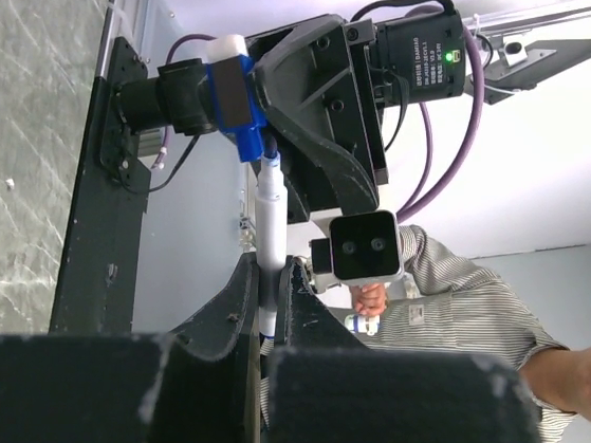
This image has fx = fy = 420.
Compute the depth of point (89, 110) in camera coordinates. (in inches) 19.0 in
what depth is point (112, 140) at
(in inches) 19.6 in
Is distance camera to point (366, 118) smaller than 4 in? No
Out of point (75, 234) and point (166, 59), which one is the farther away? Point (166, 59)
